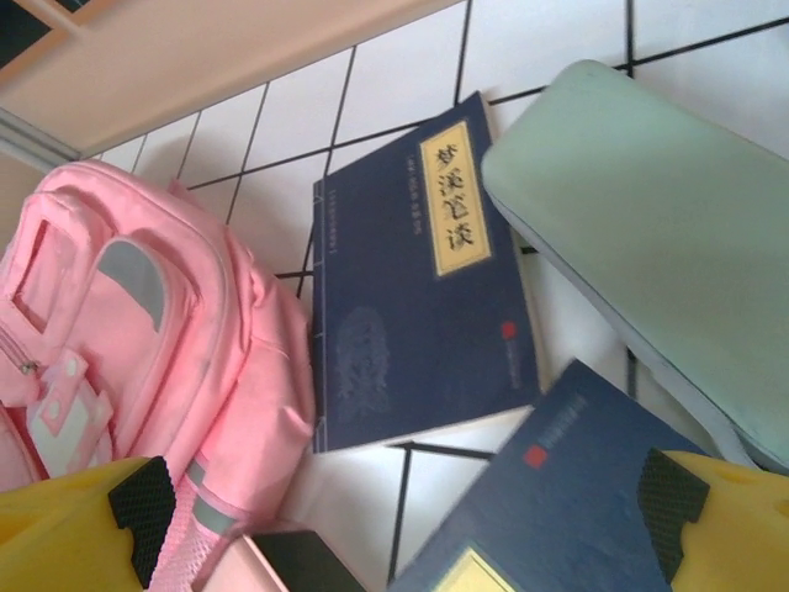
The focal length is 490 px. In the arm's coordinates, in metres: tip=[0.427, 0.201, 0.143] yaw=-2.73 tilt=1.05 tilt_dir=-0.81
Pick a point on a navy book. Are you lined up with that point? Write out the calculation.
Navy book: pixel (413, 284)
Spot straight below the gripper: (552, 512)
Gap right in the image ≈ -0.060 m
Gap up in the image ≈ 0.117 m
Image right, in the arm's axes = (cos(yaw), sin(yaw)) = (cos(-2.73), sin(-2.73)) = (-0.916, -0.400)
Image up, in the arm's axes = (-sin(yaw), cos(yaw)) = (0.400, -0.916)
Move = gap right * image right + gap up * image up = -0.060 * (-0.916, -0.400) + 0.117 * (0.400, -0.916) = (0.102, -0.083) m
Target = tip + move = (0.427, 0.201) + (0.102, -0.083) = (0.529, 0.118) m
Length of the move = sqrt(0.102^2 + (-0.083)^2) = 0.132 m
Lined up (within 0.02 m)? 0.132 >= 0.02, so no
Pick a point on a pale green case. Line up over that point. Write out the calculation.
Pale green case: pixel (641, 234)
Spot straight below the gripper: (552, 512)
Gap right in the image ≈ 0.050 m
Gap up in the image ≈ 0.087 m
Image right, in the arm's axes = (cos(yaw), sin(yaw)) = (cos(-2.73), sin(-2.73)) = (-0.916, -0.400)
Image up, in the arm's axes = (-sin(yaw), cos(yaw)) = (0.400, -0.916)
Move = gap right * image right + gap up * image up = 0.050 * (-0.916, -0.400) + 0.087 * (0.400, -0.916) = (-0.011, -0.100) m
Target = tip + move = (0.427, 0.201) + (-0.011, -0.100) = (0.416, 0.101) m
Length of the move = sqrt((-0.011)^2 + (-0.100)^2) = 0.101 m
Lined up before the move (within 0.02 m)? 0.101 >= 0.02, so no
